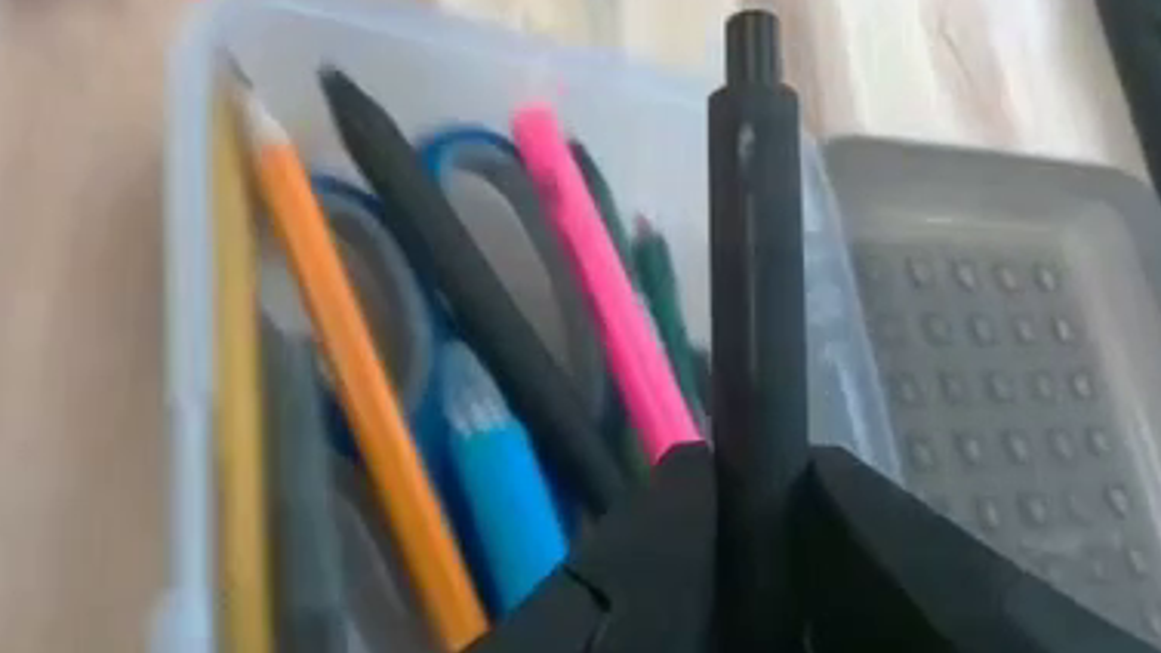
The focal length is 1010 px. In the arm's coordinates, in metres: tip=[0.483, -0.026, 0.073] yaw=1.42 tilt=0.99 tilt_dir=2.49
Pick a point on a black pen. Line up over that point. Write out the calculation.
Black pen: at (756, 278)
Going straight down, the gripper lands at: (480, 581)
Offset right in the picture ≈ -0.011 m, ignoring height (the point only appears right of the landing spot because of the viewpoint)
Offset up in the picture ≈ 0.017 m
Picture right, in the arm's axes = (cos(yaw), sin(yaw)) = (cos(1.42), sin(1.42)) = (0.150, 0.989)
Picture up, in the arm's axes = (-sin(yaw), cos(yaw)) = (-0.989, 0.150)
Move = offset right · picture right + offset up · picture up = -0.011 · (0.150, 0.989) + 0.017 · (-0.989, 0.150) = (-0.018, -0.008) m
Goal = tip + move = (0.483, -0.026) + (-0.018, -0.008) = (0.465, -0.034) m
Length of the move = √((-0.018)² + (-0.008)²) = 0.01970 m
Lined up already (within 0.02 m)? 0.01970 < 0.02, so yes
